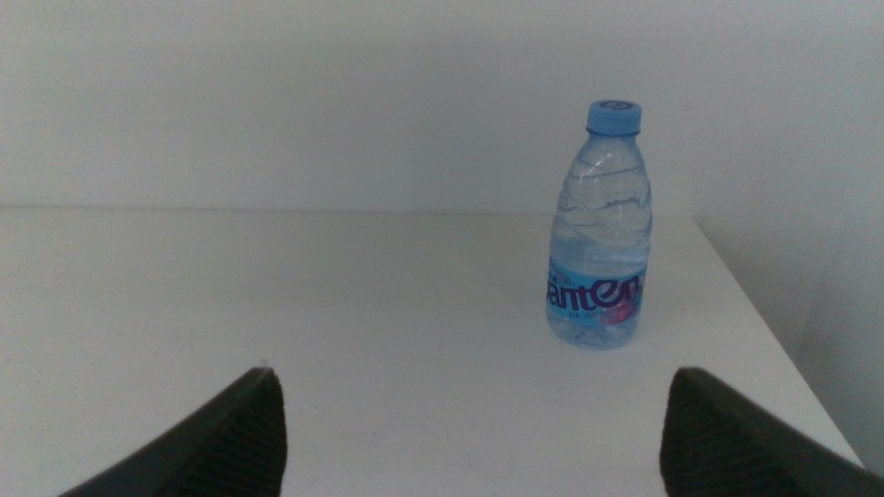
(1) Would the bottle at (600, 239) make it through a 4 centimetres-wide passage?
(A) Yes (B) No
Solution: B
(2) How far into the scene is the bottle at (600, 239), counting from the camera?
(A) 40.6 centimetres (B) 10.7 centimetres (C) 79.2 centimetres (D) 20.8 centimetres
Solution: A
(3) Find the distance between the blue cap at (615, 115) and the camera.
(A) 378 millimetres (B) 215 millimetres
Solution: A
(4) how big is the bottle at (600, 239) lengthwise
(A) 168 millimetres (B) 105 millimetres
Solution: A
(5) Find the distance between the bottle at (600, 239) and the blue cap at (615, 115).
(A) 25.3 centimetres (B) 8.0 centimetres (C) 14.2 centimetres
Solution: B
